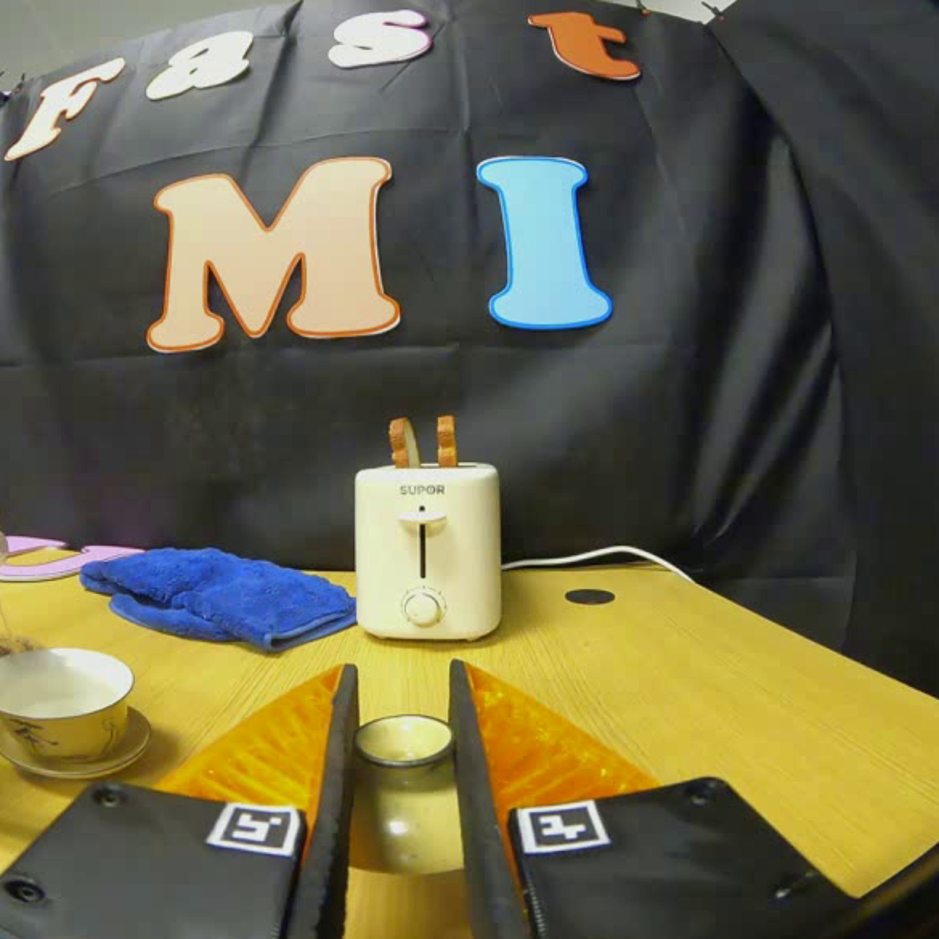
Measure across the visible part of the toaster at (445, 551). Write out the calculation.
True size ~ 12.8 cm
Edge pixels: (355, 551), (499, 551)
Apparent size = 499 - 355 = 144 px
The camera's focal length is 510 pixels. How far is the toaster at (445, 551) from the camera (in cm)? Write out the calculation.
Depth = focal length * true size / apparent size = 510 * 12.8 / 144 = 45.3 cm
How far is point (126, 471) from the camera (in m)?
0.763
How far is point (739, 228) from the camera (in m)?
0.596
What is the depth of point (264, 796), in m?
0.074
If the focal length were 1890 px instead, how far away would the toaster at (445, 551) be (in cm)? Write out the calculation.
Depth = focal length * true size / apparent size = 1890 * 12.8 / 144 = 168.0 cm
